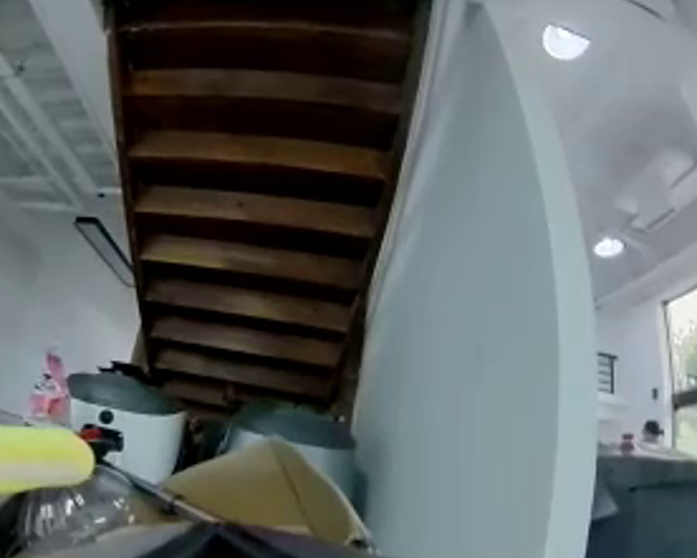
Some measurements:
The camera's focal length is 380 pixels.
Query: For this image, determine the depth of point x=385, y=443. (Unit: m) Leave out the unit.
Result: 1.57
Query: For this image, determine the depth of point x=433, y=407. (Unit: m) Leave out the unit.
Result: 1.20
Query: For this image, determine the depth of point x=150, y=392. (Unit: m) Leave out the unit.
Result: 1.19
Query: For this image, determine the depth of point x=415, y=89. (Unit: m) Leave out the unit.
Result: 1.49
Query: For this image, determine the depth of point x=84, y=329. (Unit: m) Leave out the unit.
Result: 3.04
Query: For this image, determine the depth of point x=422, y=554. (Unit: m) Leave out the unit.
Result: 0.93
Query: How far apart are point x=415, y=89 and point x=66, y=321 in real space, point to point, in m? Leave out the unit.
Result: 3.24
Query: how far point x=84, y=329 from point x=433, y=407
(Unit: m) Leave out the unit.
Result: 3.34
